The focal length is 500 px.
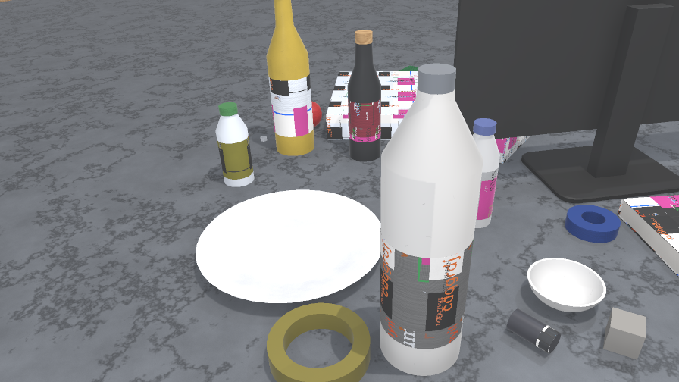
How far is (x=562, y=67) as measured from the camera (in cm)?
75.5

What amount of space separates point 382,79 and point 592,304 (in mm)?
742

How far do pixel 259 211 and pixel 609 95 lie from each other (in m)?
0.573

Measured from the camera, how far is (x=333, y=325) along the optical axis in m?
0.575

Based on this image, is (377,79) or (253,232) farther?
(377,79)

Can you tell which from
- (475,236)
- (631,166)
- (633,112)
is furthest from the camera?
(631,166)

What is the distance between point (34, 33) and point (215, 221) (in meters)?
1.733

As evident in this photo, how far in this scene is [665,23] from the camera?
0.715 m

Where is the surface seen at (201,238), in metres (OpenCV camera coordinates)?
(-0.194, 0.067, 0.706)

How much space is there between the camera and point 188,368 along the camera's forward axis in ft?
1.770

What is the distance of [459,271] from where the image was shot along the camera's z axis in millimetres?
460

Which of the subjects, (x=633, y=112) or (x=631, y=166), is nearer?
(x=633, y=112)

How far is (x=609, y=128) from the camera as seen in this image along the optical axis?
79.0cm

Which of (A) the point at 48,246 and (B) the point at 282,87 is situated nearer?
(A) the point at 48,246

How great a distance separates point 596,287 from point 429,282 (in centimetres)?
26.8

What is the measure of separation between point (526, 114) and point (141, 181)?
2.196 ft

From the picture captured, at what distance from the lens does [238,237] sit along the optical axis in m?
0.732

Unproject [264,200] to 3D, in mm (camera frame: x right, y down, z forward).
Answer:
(-118, 15, 795)

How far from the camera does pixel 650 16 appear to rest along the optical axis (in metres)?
0.706

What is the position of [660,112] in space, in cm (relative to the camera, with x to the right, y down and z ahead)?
(52.6, -12.9, 82.1)

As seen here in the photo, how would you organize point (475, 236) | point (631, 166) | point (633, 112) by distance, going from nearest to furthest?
point (475, 236), point (633, 112), point (631, 166)

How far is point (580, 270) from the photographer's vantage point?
2.039 ft

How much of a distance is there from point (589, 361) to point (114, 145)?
3.061 feet
